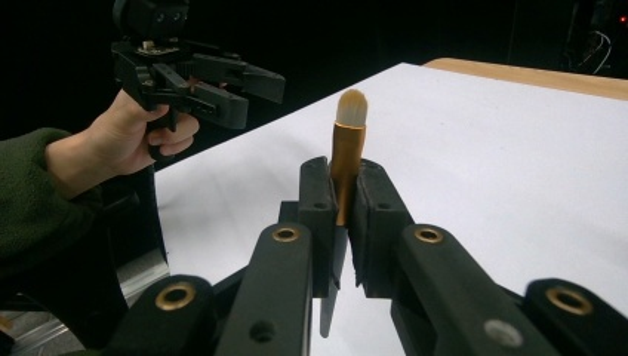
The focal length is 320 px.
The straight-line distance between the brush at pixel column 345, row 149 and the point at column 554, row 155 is 309 mm.
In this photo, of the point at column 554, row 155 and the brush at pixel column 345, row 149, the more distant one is the point at column 554, row 155.
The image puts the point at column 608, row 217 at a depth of 235 mm.
